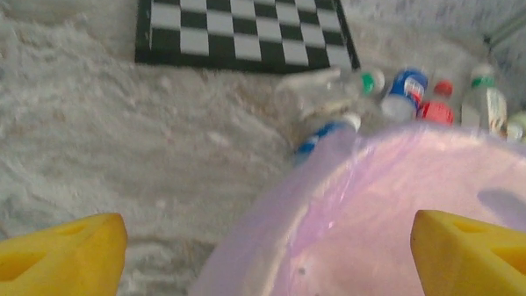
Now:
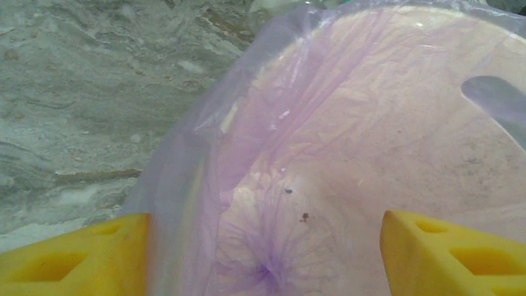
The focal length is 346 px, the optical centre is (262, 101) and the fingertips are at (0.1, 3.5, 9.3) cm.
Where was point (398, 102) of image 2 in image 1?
[417, 201]
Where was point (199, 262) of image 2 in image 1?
out of view
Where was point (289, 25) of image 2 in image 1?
[340, 152]
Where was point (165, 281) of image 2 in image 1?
out of view
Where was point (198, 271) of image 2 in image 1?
out of view
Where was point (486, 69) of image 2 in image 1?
[500, 184]
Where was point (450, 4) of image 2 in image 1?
[469, 133]
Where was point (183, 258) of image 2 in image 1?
out of view
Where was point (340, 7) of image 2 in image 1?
[379, 134]
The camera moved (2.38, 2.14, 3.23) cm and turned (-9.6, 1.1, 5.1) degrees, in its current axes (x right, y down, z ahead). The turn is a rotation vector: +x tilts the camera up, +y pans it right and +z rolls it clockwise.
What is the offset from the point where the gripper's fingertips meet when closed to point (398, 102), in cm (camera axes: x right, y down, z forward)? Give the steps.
In image 1: (417, 201)
Lens distortion: small
Corrected for the turn = (417, 201) rotated by (9.6, -1.1, -5.1) degrees = (410, 127)
Disparity in y = 127 - 102 = 25 px
Pixels from centre = 127 - 101 = 26 px
Depth = (focal length * move down - pixels from centre * move ahead) / disparity = (346 * 2.14 - 26 * 3.23) / 25 = (740.44 - 83.98) / 25 = 656.46 / 25 = 26.3 cm
Right of the camera = (x - centre x) * depth / focal length = (398 - 262) * 26.3 / 346 = 10.3 cm
Down from the camera = (y - centre y) * depth / focal length = (102 - 101) * 26.3 / 346 = 0.1 cm
Offset = (right, down, depth) - fingertips = (10.3, 0.1, 26.3) - (0.1, 3.5, 9.3) = (10.2, -3.4, 17.0) cm
Between the fingers? no
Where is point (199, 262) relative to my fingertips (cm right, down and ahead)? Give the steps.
In image 1: out of view, so can't triangulate
Depth ~ 7.9 cm
Right of the camera = (x - centre x) * depth / focal length = (199 - 262) * 7.9 / 346 = -1.4 cm
Down from the camera = (y - centre y) * depth / focal length = (262 - 101) * 7.9 / 346 = 3.7 cm
Offset = (right, down, depth) - fingertips = (-1.4, 3.7, 7.9) - (0.1, 3.5, 9.3) = (-1.5, 0.2, -1.4) cm
Between the fingers? yes
